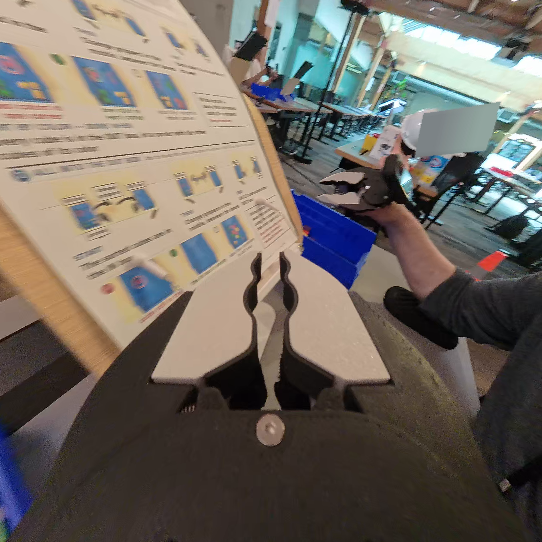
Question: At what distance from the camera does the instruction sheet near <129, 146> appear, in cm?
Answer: 17.8 cm

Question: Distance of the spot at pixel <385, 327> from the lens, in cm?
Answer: 7.8 cm

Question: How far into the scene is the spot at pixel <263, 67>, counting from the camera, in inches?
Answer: 134.6 in

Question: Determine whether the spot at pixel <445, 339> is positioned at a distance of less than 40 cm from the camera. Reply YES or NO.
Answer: NO

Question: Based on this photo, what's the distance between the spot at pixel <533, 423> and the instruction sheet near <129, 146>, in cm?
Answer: 56.7 cm

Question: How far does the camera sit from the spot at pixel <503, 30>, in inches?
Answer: 181.3 in

